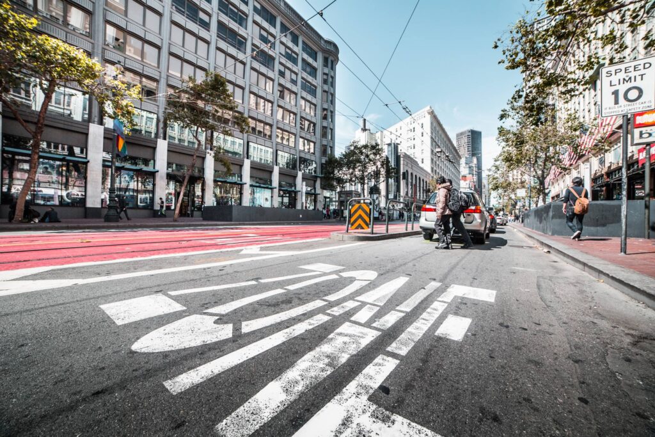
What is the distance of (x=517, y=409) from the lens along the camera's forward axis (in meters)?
1.34

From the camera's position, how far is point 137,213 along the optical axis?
2162 centimetres

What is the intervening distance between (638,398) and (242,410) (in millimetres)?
2028

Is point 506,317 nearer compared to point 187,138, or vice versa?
point 506,317

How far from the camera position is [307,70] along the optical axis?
39.6 m

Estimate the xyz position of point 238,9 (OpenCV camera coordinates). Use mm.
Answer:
(-9477, -22374, 29359)

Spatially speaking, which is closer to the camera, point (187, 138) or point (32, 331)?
point (32, 331)

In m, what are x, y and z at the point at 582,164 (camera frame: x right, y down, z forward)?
(25.18, -5.31, 27.11)

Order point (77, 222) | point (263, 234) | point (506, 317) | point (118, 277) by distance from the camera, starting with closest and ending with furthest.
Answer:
point (506, 317) < point (118, 277) < point (263, 234) < point (77, 222)

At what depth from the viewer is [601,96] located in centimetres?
564

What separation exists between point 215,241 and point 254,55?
29.5 meters

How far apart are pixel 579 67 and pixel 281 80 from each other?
3380 cm

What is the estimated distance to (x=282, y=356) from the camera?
1.78 metres

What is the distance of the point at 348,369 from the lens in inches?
64.7

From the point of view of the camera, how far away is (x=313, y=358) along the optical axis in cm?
176

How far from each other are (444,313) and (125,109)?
1755 cm

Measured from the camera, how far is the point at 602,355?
1.92 m

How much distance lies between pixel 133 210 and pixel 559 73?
2551cm

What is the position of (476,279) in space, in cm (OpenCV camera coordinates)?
(223, 91, 412)

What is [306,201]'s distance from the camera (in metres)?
38.7

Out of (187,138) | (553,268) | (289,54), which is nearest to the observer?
(553,268)

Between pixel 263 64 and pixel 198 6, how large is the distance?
8.13 metres

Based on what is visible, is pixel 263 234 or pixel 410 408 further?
pixel 263 234
